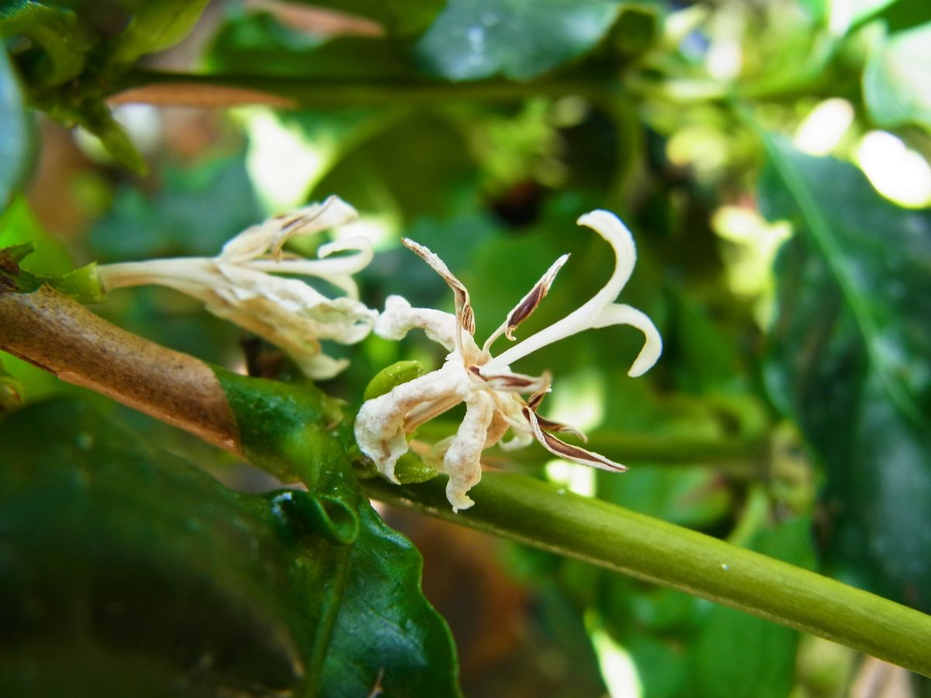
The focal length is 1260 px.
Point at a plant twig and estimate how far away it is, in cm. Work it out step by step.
Location: (325, 92)
Edge pixels: (112, 88), (608, 88)
Apparent size = 608 - 112 = 496 px
Actual size ≈ 5.5 cm
Distance = focal length × actual size / apparent size = 1260 × 5.5 / 496 = 14.0 cm
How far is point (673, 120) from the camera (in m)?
0.212
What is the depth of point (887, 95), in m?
0.146
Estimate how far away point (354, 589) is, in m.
0.096
